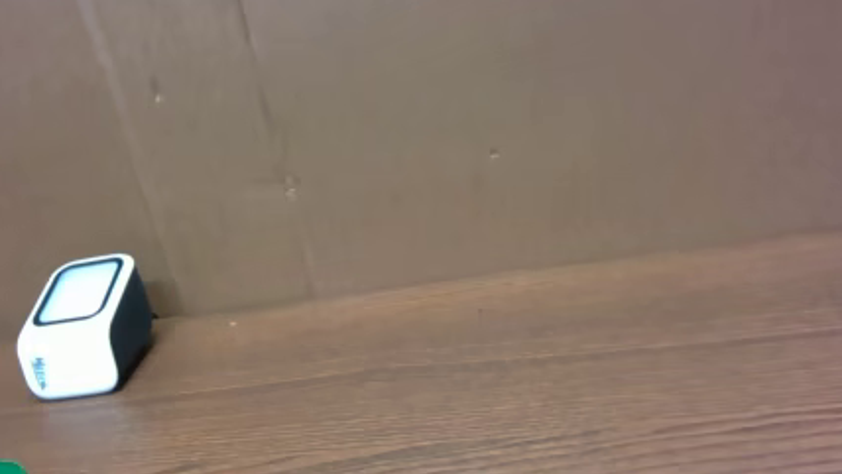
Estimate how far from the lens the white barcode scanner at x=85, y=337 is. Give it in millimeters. 543 mm
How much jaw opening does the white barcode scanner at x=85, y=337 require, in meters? 0.119 m
